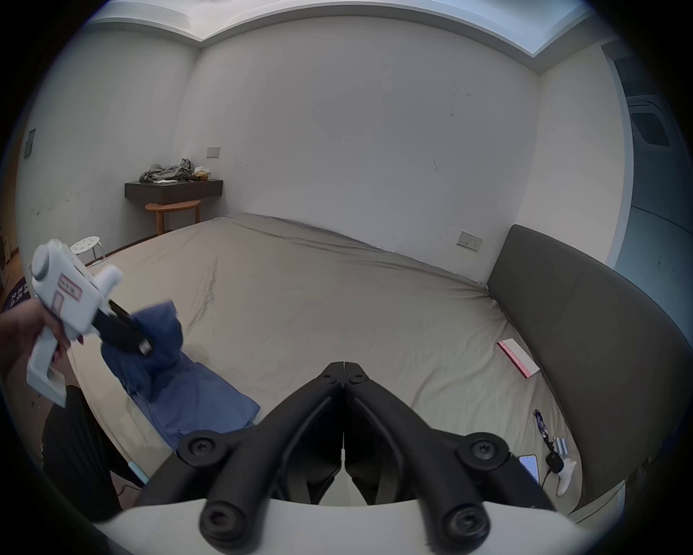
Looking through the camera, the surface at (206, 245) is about 33.8 inches away.
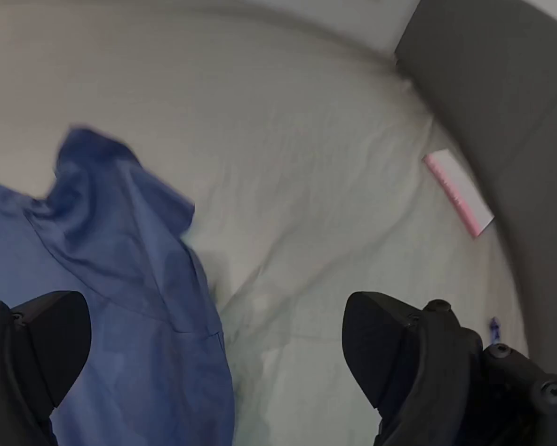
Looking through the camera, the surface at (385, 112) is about 23.4 inches away.
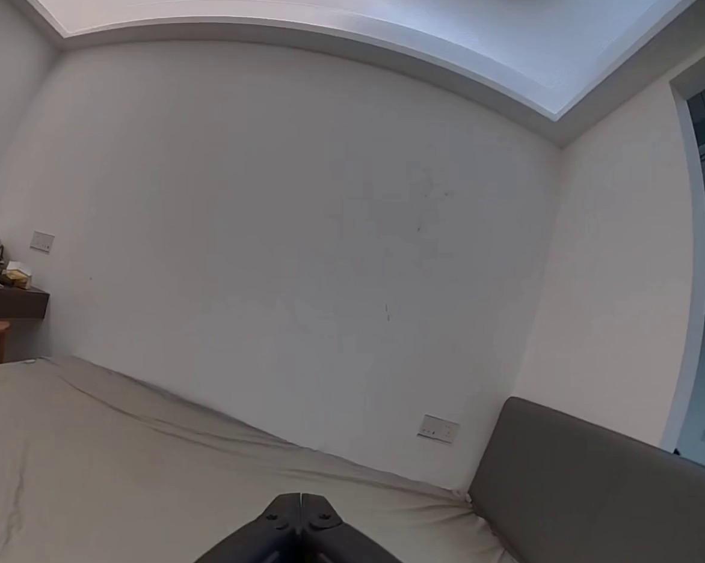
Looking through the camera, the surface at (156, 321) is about 52.4 inches away.
